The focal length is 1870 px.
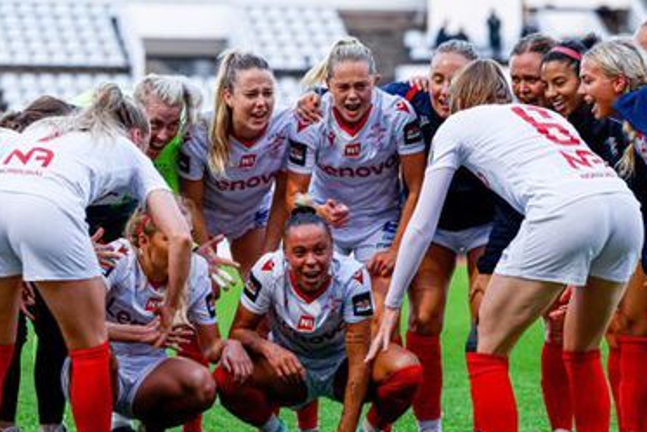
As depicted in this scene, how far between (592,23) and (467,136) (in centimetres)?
4112

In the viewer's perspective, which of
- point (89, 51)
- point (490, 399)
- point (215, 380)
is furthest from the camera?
point (89, 51)

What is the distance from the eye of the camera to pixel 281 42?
151ft

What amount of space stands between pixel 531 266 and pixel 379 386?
157 centimetres

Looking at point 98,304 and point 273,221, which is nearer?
point 98,304

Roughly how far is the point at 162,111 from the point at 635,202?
2.59 metres

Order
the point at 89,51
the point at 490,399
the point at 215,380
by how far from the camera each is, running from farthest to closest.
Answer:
the point at 89,51, the point at 215,380, the point at 490,399

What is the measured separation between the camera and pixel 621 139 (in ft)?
28.6

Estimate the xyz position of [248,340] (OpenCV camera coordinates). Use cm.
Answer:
(-33, 55, 828)

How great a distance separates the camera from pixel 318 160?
8982 millimetres

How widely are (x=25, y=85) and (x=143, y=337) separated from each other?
36.6 metres

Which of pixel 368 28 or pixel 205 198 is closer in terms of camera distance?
pixel 205 198

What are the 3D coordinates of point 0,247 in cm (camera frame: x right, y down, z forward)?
(-121, 12, 698)

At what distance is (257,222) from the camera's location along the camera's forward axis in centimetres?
957

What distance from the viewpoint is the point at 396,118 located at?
885 cm

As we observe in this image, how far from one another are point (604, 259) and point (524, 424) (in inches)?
150

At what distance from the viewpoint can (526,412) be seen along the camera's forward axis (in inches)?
442

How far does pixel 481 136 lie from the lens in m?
7.05

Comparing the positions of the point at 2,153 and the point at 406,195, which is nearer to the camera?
the point at 2,153

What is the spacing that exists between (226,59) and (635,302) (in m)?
2.24

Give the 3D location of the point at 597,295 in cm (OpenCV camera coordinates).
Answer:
(104, 30, 715)

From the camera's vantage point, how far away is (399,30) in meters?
48.2

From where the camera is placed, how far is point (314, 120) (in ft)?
29.0
